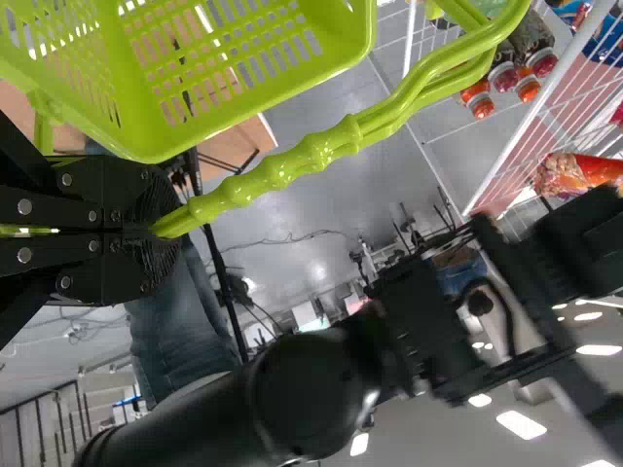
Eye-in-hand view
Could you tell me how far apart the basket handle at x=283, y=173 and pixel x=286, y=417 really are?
5in

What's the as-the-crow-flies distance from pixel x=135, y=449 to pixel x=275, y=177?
8in

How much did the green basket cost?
Can't tell from the photo.

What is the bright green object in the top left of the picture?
It is a plastic shopping basket with slotted sides.

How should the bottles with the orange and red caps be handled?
Grip them gently and keep them upright.

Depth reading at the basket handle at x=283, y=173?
7in

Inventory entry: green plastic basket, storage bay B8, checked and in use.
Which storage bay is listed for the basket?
Bay B8.

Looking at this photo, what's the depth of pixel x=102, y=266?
6in

